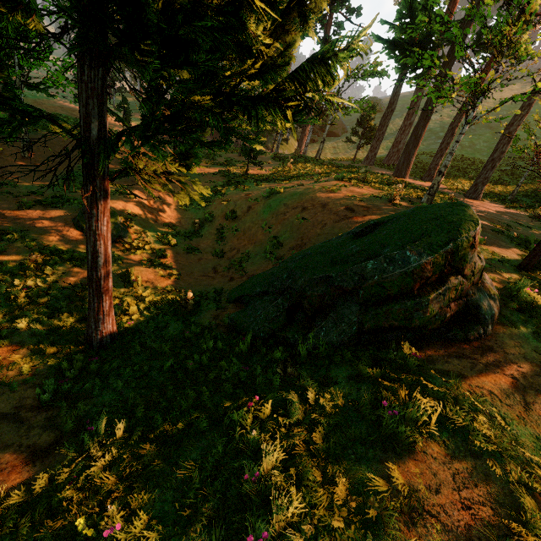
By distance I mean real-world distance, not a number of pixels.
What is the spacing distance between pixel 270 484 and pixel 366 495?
1.04 metres

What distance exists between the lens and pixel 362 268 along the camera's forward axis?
4500 millimetres

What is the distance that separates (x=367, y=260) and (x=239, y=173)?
57.4 ft

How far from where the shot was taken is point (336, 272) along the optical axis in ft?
15.4

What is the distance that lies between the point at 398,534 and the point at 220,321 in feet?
18.8

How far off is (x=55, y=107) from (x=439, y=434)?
137 ft

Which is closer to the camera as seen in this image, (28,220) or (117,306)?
(117,306)

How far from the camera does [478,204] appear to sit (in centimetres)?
1501

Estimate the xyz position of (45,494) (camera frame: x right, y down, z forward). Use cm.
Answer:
(-284, 283, 341)

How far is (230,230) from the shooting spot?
43.3 ft

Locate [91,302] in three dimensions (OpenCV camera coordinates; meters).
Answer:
(-3.93, 0.70, 5.95)

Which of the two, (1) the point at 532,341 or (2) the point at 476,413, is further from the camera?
(1) the point at 532,341

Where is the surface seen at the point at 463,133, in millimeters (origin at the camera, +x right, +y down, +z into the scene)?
(7570, -5350, 10602)

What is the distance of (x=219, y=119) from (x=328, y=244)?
161 inches

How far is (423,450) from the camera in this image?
3.27m

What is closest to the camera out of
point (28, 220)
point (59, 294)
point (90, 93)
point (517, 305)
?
point (90, 93)

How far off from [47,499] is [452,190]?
22.1 m

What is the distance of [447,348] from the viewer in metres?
4.61

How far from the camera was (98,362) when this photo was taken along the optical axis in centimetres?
590

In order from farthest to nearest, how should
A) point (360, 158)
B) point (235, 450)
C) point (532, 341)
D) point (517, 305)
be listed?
point (360, 158), point (517, 305), point (532, 341), point (235, 450)

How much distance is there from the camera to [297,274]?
5.76 meters

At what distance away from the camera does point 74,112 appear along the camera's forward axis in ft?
101

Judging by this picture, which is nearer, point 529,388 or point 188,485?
point 188,485
